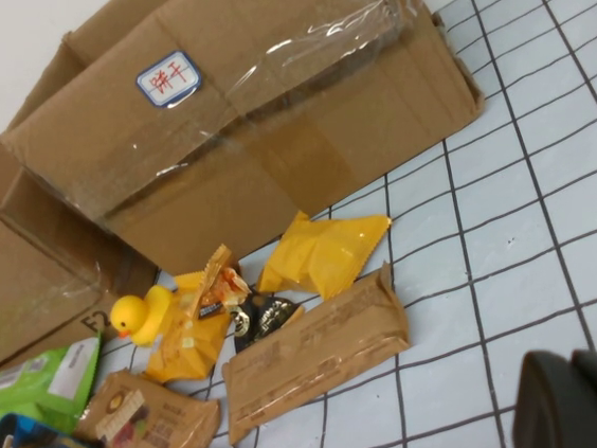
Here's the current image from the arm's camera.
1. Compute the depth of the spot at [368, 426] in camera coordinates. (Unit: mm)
Its depth is about 340 millimetres.
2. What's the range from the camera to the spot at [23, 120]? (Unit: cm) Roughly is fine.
46 centimetres.
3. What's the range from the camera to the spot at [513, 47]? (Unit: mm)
Its depth is about 495 millimetres.
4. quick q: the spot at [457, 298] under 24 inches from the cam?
Yep
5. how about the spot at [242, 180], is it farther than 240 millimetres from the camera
Yep
